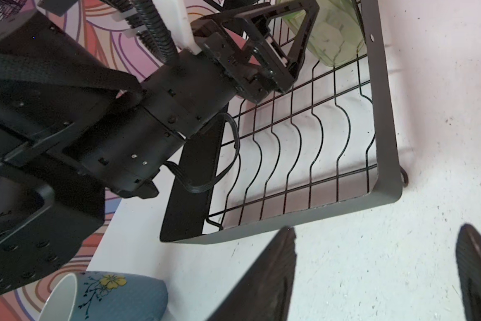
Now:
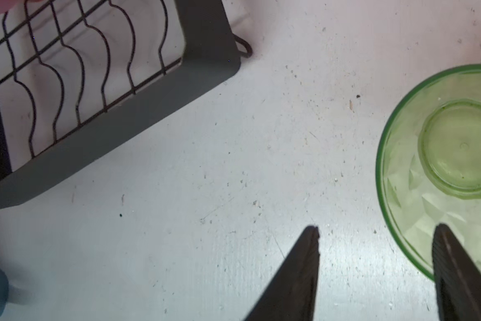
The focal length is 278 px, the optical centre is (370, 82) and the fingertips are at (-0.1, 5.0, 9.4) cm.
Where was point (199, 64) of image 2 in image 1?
[379, 194]
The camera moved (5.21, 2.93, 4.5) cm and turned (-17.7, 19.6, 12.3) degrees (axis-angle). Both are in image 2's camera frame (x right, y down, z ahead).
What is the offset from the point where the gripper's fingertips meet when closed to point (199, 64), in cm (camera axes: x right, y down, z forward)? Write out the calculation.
Same point in image 1: (379, 194)
Lens distortion: small
Corrected for the turn = (379, 194) rotated by (17.7, -19.6, -12.3) degrees = (298, 111)
Parallax in x = 298 - 199 = 99 px
Pixels from centre = 298 - 370 = -72 px
Depth = (focal length * move right - pixels from centre * move ahead) / parallax = (278 * 5.21 - (-72) * 4.5) / 99 = (1448.38 - (-324)) / 99 = 1772.38 / 99 = 17.9 cm
Right of the camera = (x - centre x) * depth / focal length = (199 - 370) * 17.9 / 278 = -11.0 cm
Down from the camera = (y - centre y) * depth / focal length = (64 - 82) * 17.9 / 278 = -1.2 cm
From the fingertips = (right, down, depth) - fingertips = (-11.0, -1.2, 17.9) - (-0.1, 5.0, 9.4) = (-10.9, -6.2, 8.5) cm
Between the fingers? no
